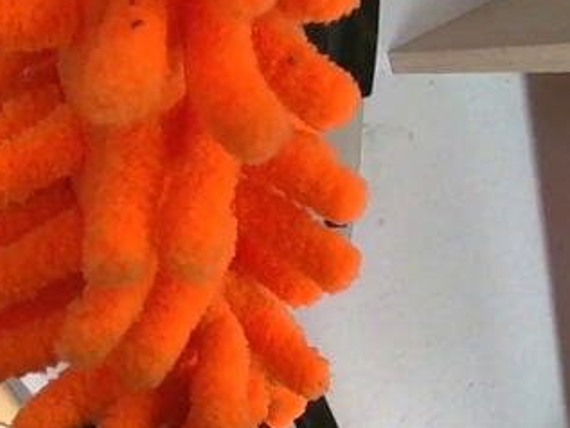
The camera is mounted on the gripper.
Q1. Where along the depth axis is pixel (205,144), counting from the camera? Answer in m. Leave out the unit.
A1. 0.081

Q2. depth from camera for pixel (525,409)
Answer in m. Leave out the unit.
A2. 0.477

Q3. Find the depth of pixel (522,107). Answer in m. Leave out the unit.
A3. 0.420

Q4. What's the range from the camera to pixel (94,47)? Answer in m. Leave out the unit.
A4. 0.076

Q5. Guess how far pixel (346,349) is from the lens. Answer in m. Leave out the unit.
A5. 0.375

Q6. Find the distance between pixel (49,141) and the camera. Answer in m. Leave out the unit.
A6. 0.082

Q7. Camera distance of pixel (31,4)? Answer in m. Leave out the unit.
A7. 0.077

